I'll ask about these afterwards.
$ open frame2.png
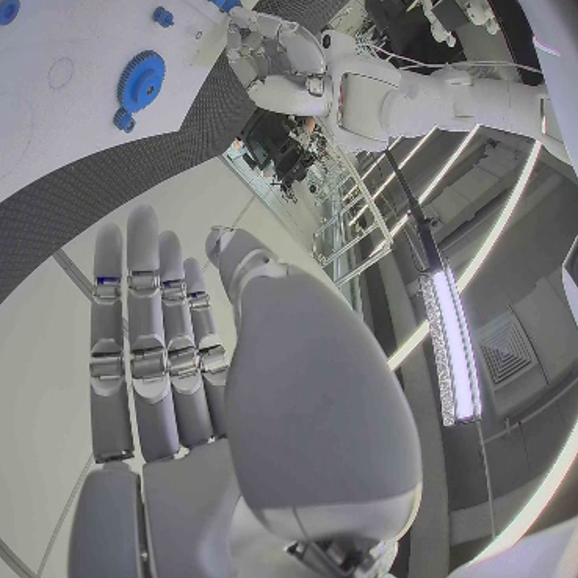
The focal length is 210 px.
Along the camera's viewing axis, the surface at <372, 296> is 244 centimetres out.
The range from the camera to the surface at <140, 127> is 21 centimetres.
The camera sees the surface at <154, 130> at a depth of 25 centimetres.
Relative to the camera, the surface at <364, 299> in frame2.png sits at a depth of 248 centimetres.
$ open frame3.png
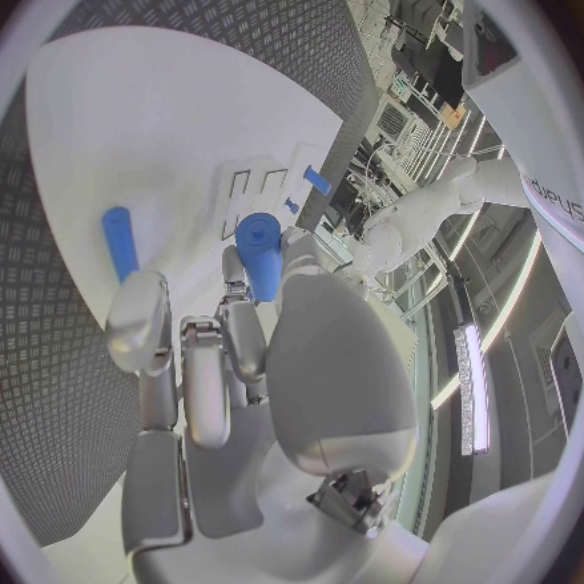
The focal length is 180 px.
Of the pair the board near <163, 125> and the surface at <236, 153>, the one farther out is the surface at <236, 153>.
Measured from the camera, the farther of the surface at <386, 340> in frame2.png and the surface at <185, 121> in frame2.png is the surface at <386, 340> in frame2.png.
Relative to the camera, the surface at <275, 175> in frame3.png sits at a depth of 16 centimetres.
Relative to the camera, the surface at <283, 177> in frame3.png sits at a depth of 17 centimetres.
